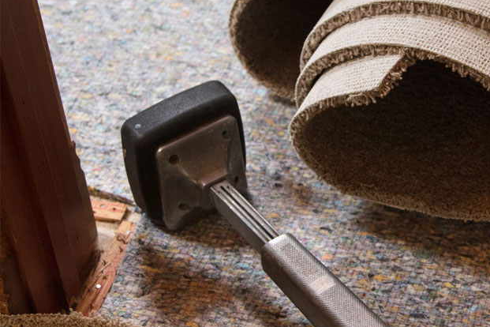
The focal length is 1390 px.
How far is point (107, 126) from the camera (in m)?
1.409
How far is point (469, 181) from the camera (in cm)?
129.3
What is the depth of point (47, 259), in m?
1.192
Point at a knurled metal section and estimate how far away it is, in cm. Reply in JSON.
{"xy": [342, 314], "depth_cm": 114.1}
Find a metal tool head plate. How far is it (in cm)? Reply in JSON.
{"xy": [198, 170], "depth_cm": 128.0}
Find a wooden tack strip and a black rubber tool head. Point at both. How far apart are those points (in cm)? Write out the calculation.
Wooden tack strip: pixel (105, 271), depth ~ 126.8 cm
Black rubber tool head: pixel (166, 132), depth ~ 124.4 cm
Offset in the image plane ~ 14.1 cm
Depth offset = 126.8 - 124.4 = 2.4 cm
Total distance = sqrt(offset in the image plane**2 + depth offset**2) = sqrt(14.1**2 + 2.4**2) = 14.3 cm
